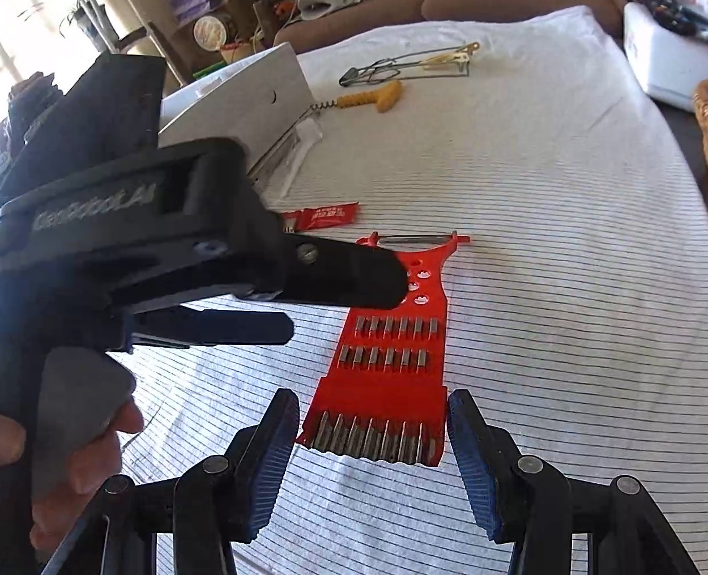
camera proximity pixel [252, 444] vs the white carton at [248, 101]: Pixel [252, 444].
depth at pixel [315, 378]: 8 inches.
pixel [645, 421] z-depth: 4 inches.
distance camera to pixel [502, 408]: 6 inches.
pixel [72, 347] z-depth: 3 inches.
